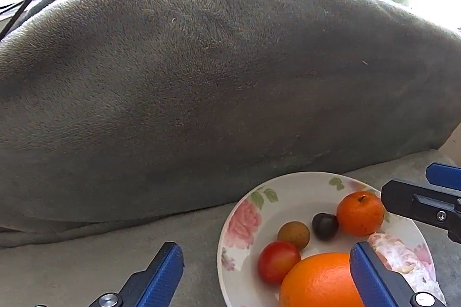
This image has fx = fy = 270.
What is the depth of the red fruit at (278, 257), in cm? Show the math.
Real span ≈ 3.3 cm
Edge pixels: (261, 278), (291, 243)
Span in pixels = √((291 − 261)² + (278 − 243)²) = 46 px
Distance = focal length × real span ÷ span in pixels = 270 × 3.3 ÷ 46 = 19.4 cm
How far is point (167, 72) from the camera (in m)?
0.13
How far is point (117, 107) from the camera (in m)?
0.13
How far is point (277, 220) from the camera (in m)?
0.22
